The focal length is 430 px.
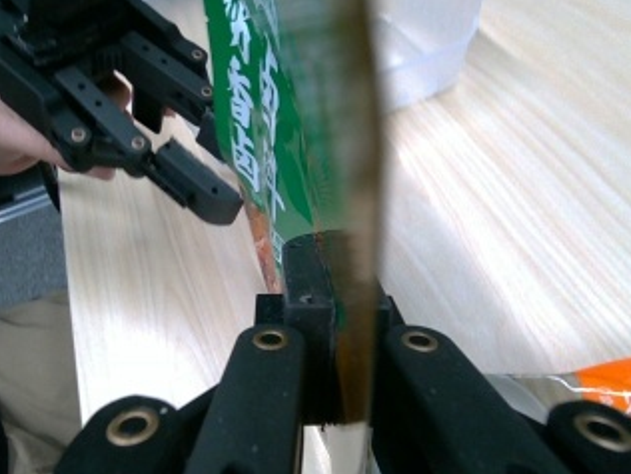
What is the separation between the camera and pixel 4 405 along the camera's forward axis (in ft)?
1.074

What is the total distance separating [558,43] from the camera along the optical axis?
0.387m

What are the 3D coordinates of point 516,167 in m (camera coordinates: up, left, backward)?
(0.049, -0.140, -0.319)

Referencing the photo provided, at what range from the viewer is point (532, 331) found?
25.5cm

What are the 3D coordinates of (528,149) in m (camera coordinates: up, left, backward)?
(0.063, -0.152, -0.327)

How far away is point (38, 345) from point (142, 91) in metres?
0.262

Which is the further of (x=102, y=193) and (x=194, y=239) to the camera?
(x=102, y=193)

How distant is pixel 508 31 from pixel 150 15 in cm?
33.1

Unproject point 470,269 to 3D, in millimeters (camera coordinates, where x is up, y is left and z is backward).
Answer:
(-20, -95, -279)

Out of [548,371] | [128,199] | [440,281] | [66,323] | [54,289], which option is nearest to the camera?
[548,371]

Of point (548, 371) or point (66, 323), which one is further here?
point (66, 323)

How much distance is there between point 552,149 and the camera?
0.325 m

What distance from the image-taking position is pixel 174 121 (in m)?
0.374

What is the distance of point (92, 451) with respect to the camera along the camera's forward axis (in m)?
0.050

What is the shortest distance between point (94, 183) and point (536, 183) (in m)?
0.336

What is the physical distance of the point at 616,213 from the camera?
0.292 m

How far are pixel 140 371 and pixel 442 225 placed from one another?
0.707 feet

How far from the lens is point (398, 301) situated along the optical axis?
0.271 metres

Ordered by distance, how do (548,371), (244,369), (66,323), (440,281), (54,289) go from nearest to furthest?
(244,369)
(548,371)
(440,281)
(66,323)
(54,289)

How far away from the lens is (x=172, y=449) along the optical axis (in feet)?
0.173

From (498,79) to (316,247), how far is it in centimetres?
33.2

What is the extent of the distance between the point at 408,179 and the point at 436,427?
0.280 meters
